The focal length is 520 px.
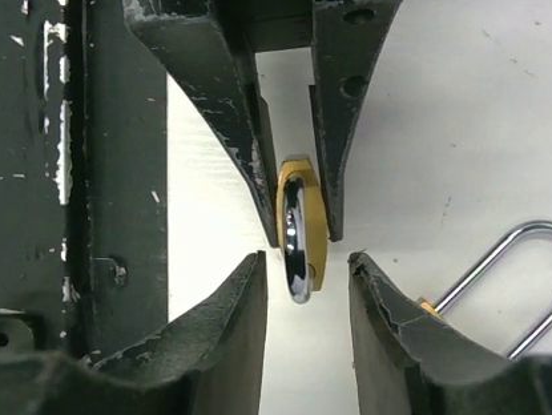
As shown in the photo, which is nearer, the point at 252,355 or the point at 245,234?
the point at 252,355

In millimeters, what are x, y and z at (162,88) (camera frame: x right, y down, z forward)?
(-54, -57, 254)

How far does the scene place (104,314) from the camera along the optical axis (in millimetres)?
267

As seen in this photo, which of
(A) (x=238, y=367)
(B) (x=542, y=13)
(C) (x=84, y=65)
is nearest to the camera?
(A) (x=238, y=367)

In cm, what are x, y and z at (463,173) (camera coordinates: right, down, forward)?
(8.7, -1.6, 23.5)

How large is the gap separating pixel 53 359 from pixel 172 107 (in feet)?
0.71

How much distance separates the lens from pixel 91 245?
0.869 ft

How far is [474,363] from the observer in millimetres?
71

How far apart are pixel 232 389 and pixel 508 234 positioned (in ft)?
0.63

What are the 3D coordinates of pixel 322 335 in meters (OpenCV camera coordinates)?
(0.022, 0.060, 0.242)

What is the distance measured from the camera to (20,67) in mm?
245

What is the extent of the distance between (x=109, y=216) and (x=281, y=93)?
0.10 m

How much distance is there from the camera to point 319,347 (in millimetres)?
243

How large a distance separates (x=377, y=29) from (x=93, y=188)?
181 millimetres

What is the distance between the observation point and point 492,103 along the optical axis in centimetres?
23.3

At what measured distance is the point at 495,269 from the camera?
0.24m

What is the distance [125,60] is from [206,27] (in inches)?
5.84

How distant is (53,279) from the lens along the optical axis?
248mm

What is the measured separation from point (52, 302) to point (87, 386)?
0.757 feet

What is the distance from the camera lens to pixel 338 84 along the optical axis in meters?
0.15

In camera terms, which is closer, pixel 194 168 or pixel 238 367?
pixel 238 367

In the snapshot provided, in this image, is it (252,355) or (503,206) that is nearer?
(252,355)

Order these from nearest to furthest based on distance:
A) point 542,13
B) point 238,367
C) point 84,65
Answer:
point 238,367 → point 542,13 → point 84,65
